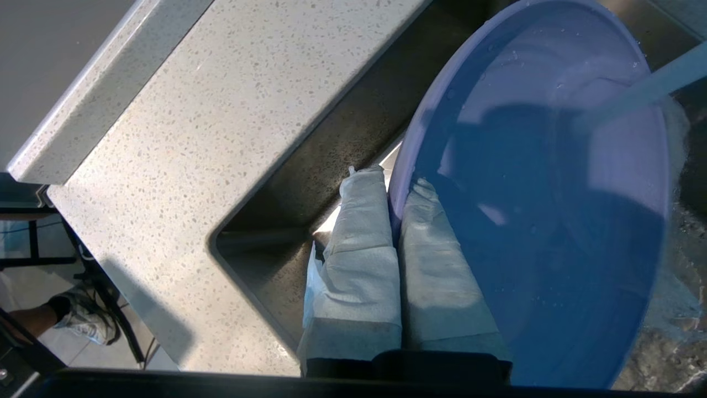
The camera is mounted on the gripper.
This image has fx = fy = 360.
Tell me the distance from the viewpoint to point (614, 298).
0.192 metres.
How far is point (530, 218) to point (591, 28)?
0.088 metres.
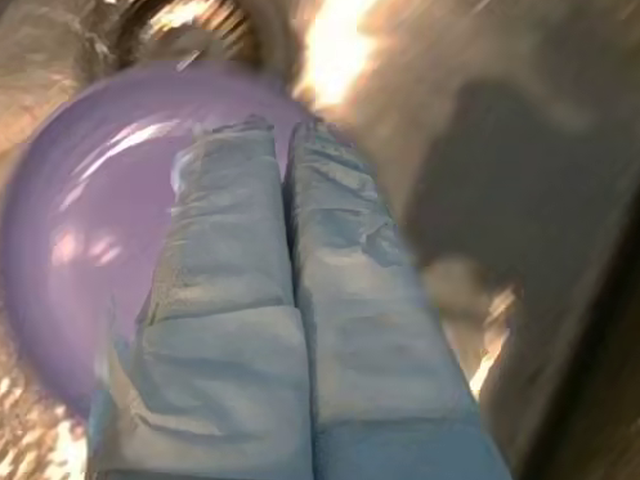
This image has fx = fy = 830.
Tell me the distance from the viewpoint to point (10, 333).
0.450 metres.
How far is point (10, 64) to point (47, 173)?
0.066 metres.
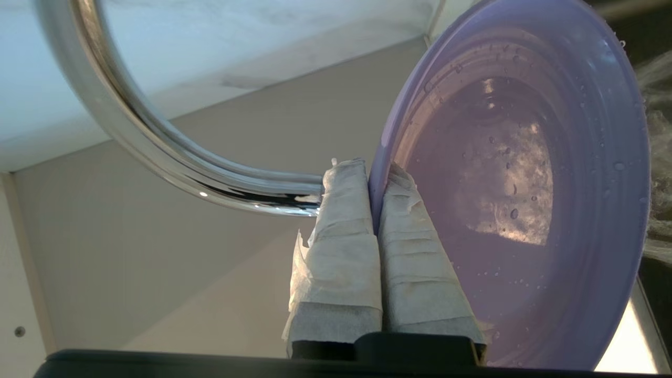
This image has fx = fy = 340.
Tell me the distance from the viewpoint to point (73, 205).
0.532 metres.
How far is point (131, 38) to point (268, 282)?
0.356 metres.
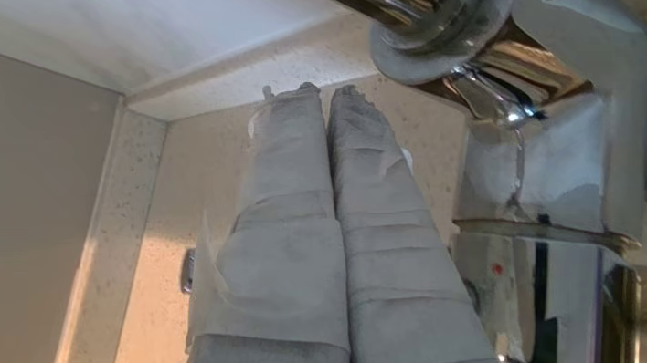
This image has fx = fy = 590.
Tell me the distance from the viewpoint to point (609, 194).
0.143 metres.
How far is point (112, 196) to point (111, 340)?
0.118 metres.
